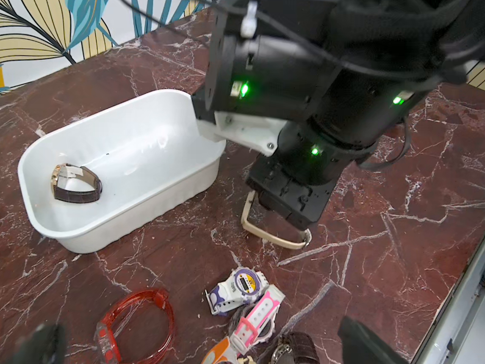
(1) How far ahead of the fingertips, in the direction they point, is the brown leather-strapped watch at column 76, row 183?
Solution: 268 millimeters more.
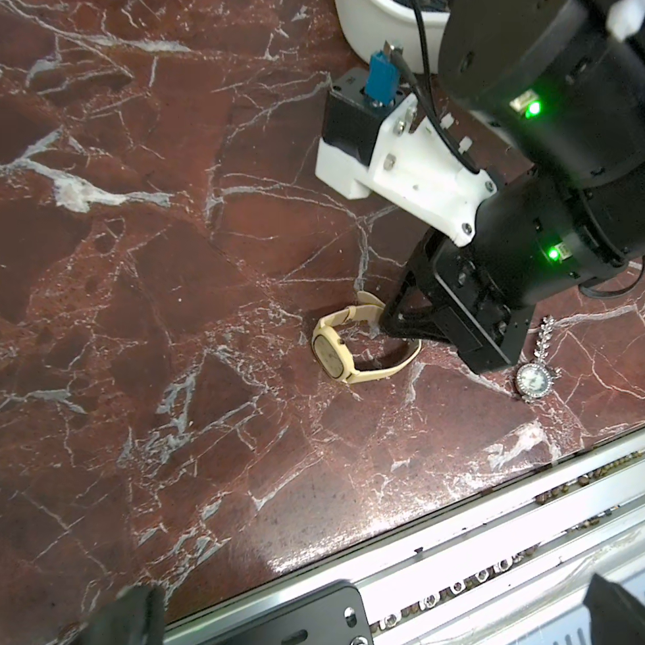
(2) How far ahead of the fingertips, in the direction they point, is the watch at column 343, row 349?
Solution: 196 millimeters more.
